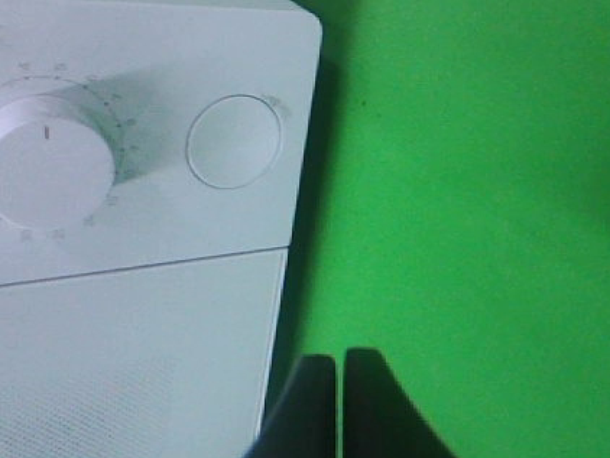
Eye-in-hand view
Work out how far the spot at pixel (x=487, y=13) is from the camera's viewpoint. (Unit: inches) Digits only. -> 7.6
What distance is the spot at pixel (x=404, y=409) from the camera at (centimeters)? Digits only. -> 9.7
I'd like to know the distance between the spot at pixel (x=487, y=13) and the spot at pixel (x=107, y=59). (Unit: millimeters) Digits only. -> 109
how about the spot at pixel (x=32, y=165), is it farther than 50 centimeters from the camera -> no
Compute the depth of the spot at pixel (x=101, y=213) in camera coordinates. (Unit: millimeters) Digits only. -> 237
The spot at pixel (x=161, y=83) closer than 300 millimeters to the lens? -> yes
